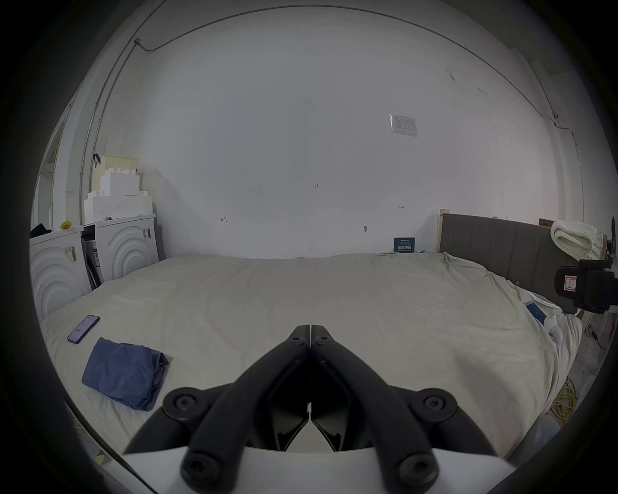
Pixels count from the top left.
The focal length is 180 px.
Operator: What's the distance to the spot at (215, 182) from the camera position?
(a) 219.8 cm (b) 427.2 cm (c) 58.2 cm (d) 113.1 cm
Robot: d
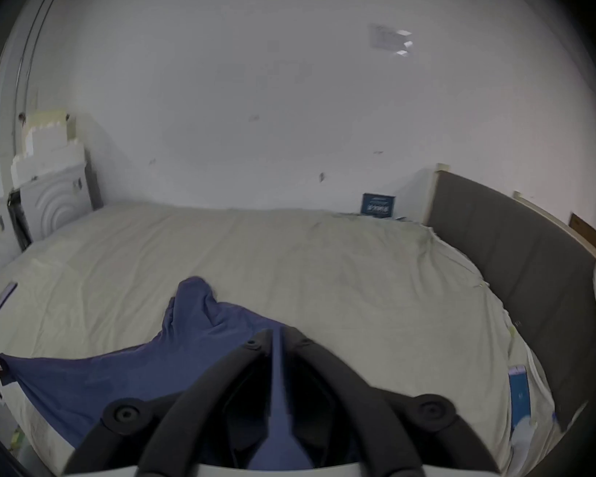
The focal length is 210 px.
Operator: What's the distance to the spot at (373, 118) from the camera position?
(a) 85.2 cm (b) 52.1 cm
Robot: a
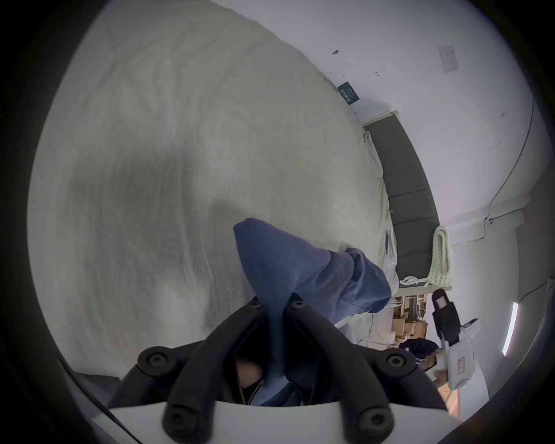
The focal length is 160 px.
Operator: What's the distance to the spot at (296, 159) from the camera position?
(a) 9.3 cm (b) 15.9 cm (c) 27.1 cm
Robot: c
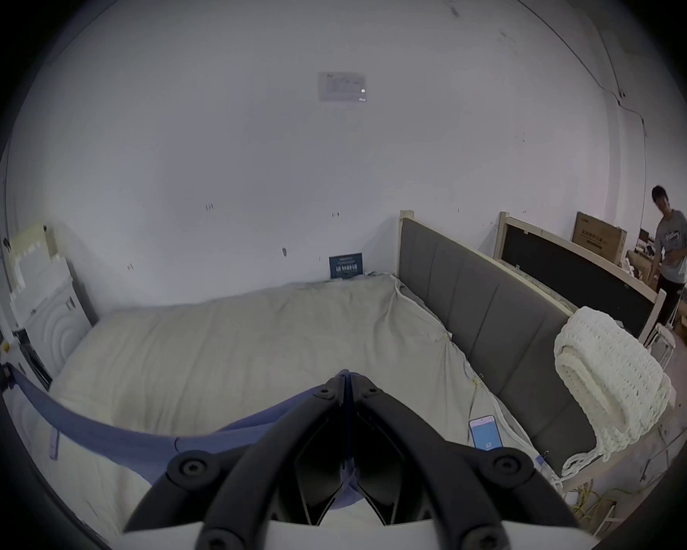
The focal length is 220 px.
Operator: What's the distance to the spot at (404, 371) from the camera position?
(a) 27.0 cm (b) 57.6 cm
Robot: b
